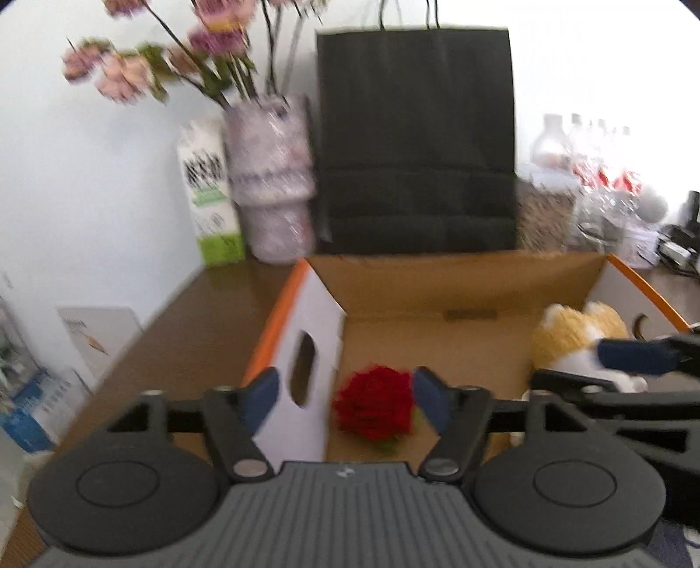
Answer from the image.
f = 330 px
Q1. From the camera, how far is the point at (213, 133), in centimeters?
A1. 41.7

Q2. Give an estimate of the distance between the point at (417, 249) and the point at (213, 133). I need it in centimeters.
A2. 34.7

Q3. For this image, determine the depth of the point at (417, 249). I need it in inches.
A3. 17.5

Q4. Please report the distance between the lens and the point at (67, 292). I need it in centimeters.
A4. 74.2

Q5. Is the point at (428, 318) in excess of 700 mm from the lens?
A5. no

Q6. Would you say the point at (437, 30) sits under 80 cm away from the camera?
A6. yes

